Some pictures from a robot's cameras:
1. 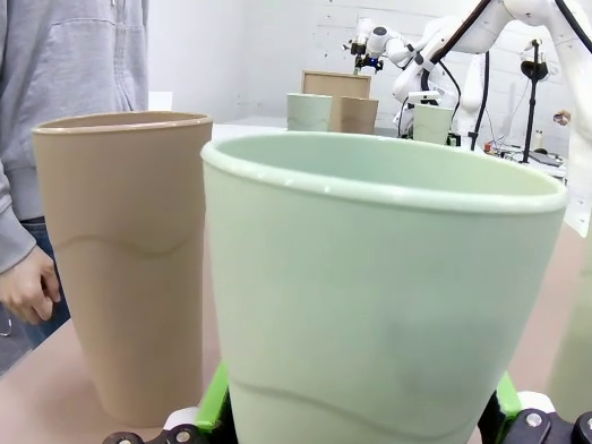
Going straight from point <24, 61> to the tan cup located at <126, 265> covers 432 mm.
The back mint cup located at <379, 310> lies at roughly 60 mm from the camera.
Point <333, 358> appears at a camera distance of 66 mm.
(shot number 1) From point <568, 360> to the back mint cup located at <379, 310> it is 186 mm.
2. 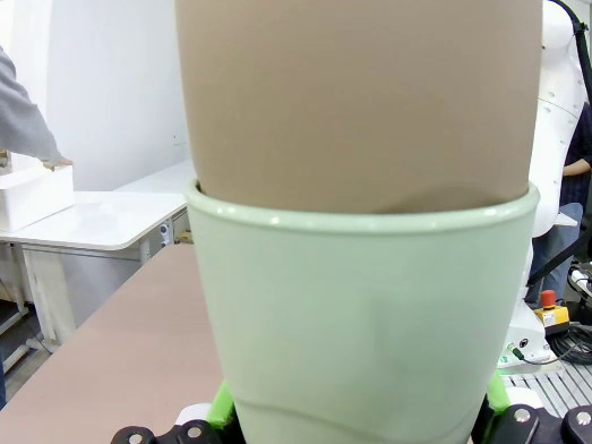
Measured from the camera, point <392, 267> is 64 mm away.
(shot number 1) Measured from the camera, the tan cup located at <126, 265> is 164 mm away.
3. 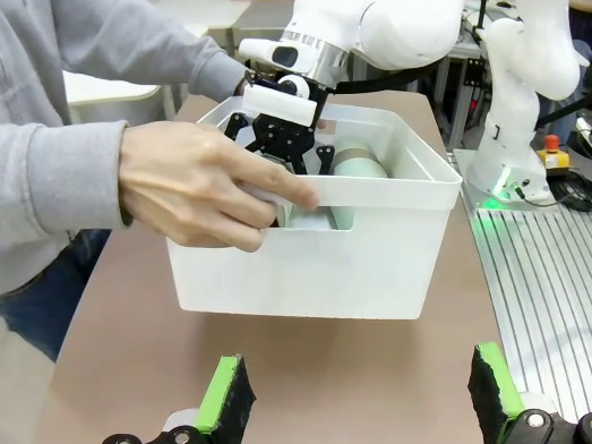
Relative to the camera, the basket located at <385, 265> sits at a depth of 374 mm.
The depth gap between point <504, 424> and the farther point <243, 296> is 308 mm.
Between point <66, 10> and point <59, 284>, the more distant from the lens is point <59, 284>.
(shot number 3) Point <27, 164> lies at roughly 262 mm from the camera.
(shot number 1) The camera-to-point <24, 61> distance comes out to 414 mm.
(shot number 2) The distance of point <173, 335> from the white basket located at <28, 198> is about 892 mm.
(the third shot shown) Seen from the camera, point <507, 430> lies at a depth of 82 mm.
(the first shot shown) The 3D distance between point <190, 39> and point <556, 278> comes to 2462 mm.
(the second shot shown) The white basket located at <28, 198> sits 1138 mm from the camera.
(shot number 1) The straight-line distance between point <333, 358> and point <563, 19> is 967 mm.
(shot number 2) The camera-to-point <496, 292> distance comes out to 71 mm.
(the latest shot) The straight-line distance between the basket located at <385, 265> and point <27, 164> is 317 mm.
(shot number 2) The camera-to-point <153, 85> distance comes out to 2759 mm.
